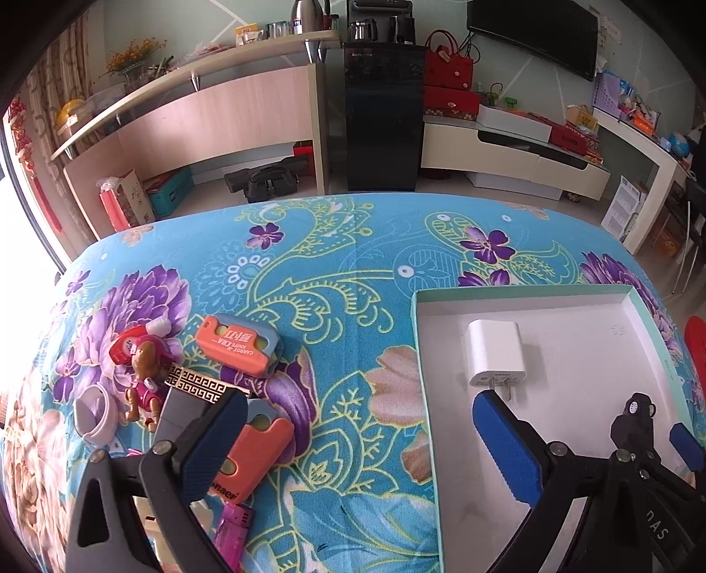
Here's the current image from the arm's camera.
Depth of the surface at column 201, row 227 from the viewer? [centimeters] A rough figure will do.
31 centimeters
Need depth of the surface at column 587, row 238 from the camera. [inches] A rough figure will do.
11 inches
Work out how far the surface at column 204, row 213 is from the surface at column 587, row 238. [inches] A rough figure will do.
22 inches
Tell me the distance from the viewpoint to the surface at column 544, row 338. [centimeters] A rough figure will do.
20 centimeters
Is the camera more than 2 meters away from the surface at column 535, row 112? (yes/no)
no
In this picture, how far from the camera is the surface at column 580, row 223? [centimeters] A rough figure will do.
31 centimeters
